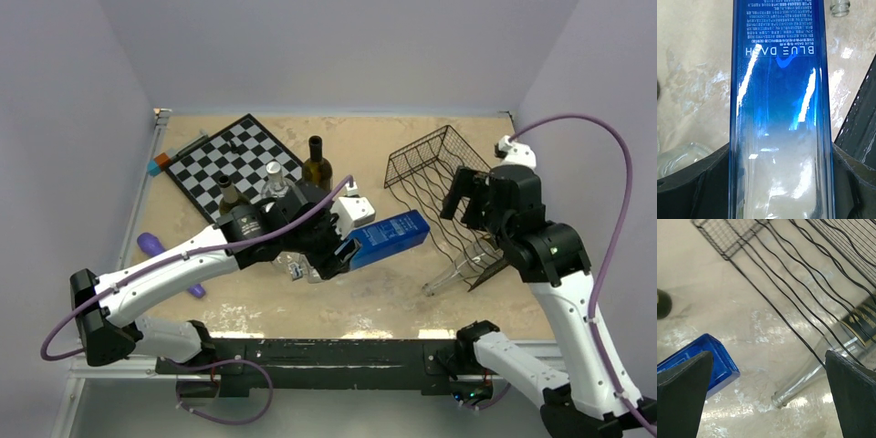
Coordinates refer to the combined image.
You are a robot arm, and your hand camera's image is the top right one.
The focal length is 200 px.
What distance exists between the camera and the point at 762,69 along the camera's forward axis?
0.388 ft

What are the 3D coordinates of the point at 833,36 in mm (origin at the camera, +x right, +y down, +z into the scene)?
(124, -136, 353)

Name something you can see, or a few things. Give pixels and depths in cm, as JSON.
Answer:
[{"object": "Blue Dash bottle", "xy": [782, 90], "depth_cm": 11.5}]

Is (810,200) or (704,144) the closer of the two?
(810,200)

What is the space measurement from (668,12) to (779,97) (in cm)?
34.1

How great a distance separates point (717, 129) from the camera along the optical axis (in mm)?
364

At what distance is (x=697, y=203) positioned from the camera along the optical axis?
0.081 metres

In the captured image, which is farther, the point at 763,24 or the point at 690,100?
the point at 690,100

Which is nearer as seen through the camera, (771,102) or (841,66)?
(771,102)

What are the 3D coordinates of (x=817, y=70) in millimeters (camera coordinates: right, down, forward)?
(31, -23, 114)

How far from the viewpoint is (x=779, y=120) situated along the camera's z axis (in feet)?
0.372

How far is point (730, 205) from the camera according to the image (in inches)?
4.38

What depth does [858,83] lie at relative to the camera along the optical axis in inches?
13.92

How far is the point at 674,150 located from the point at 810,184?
319 millimetres

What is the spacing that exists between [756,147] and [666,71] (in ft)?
1.028

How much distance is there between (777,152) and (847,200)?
44mm

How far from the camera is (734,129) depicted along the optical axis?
0.117 meters

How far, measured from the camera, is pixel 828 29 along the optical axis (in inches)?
13.90
